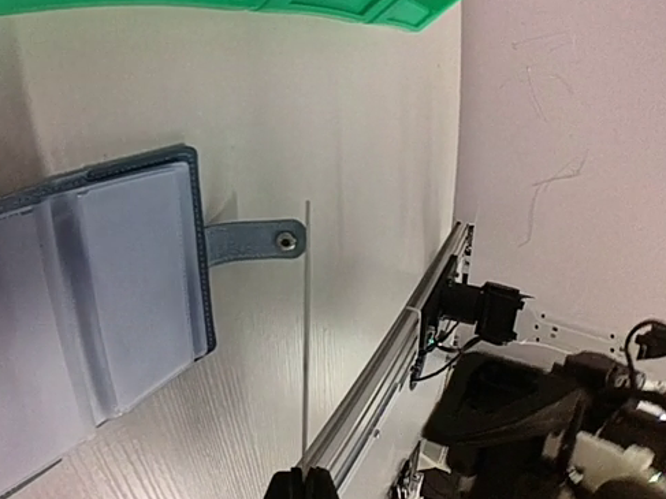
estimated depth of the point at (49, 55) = 12.7 cm.
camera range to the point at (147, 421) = 20.4 cm.
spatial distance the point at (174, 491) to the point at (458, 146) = 72.2 cm.
